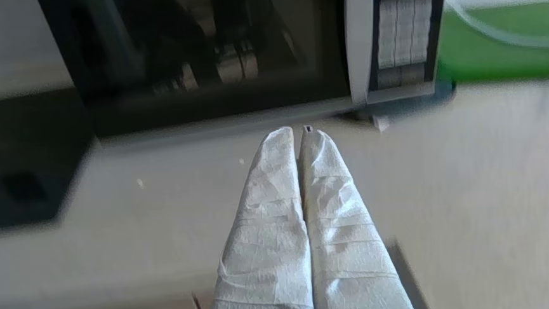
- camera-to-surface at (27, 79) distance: 0.86m
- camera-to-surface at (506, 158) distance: 0.51m
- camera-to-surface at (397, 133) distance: 0.57m
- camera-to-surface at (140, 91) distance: 0.54m
